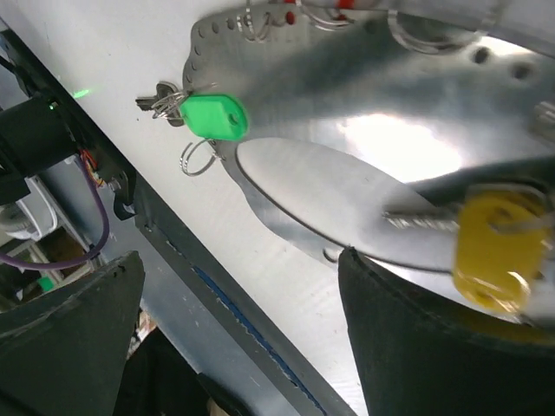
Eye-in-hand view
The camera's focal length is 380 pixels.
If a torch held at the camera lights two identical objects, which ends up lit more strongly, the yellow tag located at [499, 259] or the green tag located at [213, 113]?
The yellow tag.

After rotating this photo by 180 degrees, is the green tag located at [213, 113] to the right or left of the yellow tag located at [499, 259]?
Right.

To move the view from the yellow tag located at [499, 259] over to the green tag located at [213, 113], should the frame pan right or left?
Left.

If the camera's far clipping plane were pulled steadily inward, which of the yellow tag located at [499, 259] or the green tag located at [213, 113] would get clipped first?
The green tag.

